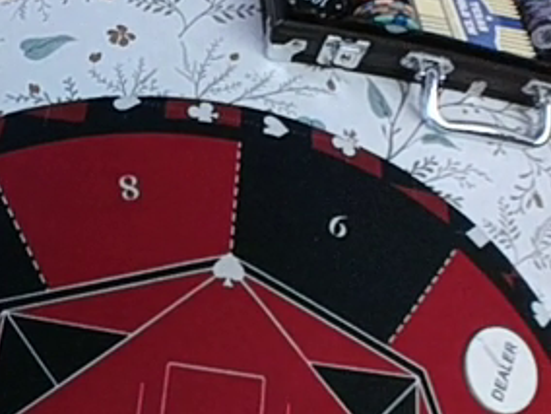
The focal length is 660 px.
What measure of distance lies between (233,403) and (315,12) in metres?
0.251

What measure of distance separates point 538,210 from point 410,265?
0.115 metres

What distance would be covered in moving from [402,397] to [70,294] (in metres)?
0.167

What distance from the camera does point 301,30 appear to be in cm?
37.6

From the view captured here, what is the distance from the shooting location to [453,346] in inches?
13.16

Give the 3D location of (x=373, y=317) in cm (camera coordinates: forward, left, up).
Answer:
(32.8, -5.0, -5.5)

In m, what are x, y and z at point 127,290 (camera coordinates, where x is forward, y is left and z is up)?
(0.297, 0.068, -0.038)

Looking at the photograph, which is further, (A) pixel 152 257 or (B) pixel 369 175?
(B) pixel 369 175

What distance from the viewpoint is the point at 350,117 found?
0.394 meters

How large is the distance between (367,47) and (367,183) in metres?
0.085

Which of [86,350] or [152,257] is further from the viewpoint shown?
[152,257]

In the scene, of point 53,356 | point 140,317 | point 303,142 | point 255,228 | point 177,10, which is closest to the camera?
point 53,356

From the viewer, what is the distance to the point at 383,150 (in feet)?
1.276

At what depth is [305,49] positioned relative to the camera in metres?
0.390

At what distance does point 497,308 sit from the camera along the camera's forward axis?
35.4 centimetres

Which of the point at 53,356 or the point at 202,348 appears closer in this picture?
the point at 53,356

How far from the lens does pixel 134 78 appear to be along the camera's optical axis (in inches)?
14.27

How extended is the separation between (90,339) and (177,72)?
167 millimetres

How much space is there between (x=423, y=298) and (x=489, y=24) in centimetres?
21.4

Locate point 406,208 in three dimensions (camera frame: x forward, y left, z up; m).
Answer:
(0.368, -0.074, 0.000)

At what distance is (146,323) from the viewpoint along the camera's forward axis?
0.292 meters

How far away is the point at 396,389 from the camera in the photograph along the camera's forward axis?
1.025 feet

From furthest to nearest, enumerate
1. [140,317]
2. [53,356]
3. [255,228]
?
[255,228] > [140,317] > [53,356]
